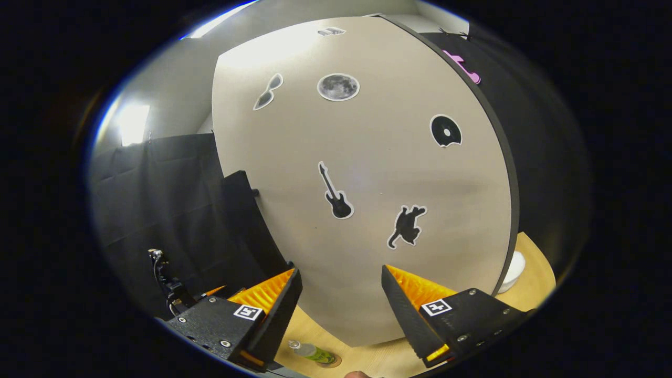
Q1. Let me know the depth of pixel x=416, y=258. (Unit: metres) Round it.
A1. 0.13 metres

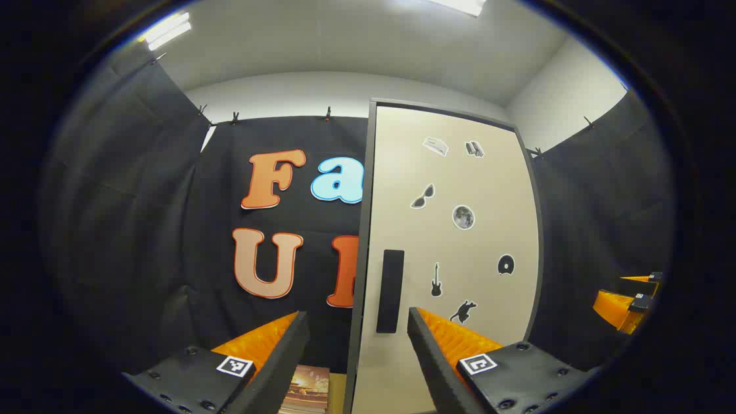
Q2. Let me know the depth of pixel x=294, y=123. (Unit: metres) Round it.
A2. 0.98 metres

